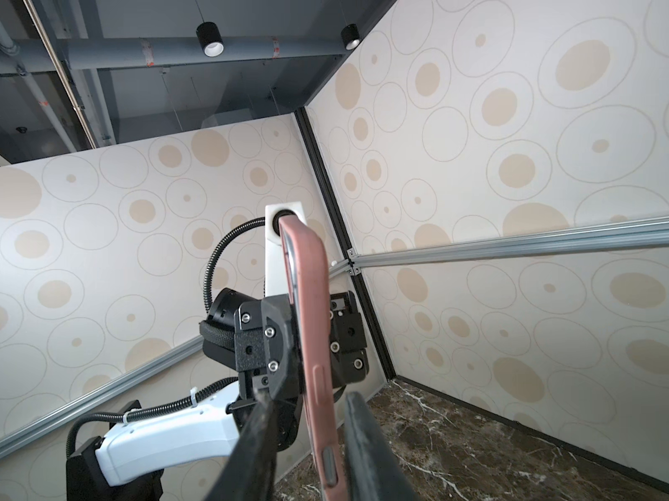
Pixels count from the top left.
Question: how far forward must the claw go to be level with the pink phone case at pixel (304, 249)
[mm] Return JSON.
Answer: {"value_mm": 33}

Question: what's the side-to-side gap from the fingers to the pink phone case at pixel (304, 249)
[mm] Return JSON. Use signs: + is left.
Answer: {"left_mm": 3}

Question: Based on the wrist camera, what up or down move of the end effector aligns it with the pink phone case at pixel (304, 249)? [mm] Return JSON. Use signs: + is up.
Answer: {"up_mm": 40}

